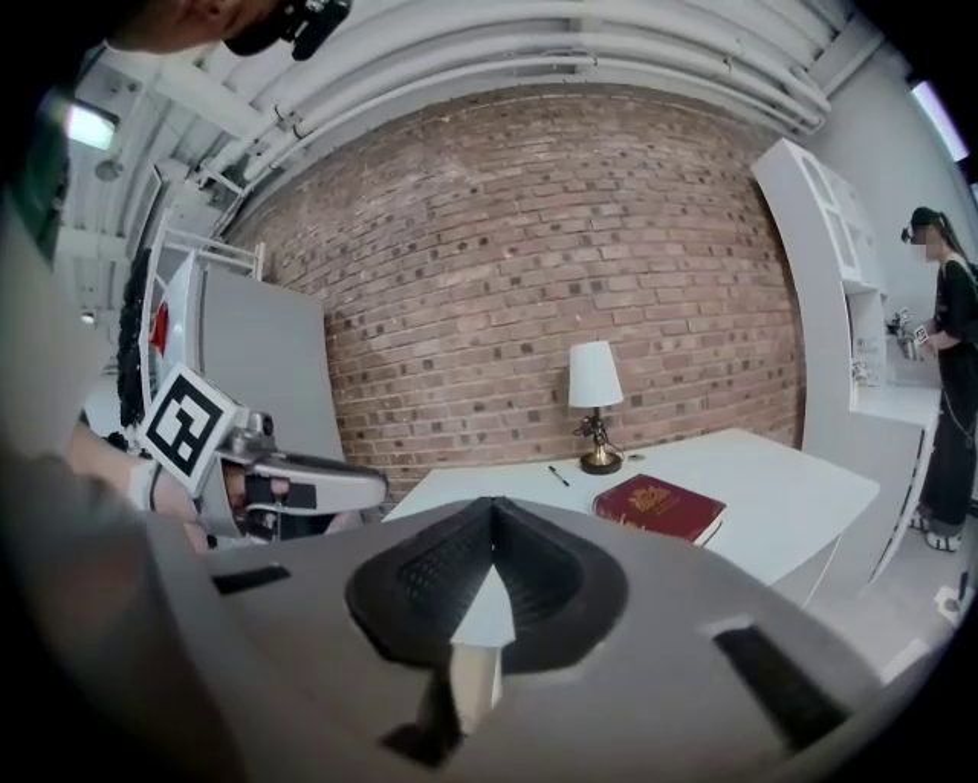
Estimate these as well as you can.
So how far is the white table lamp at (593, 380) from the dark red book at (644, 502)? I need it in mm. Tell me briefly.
The white table lamp at (593, 380) and the dark red book at (644, 502) are 327mm apart.
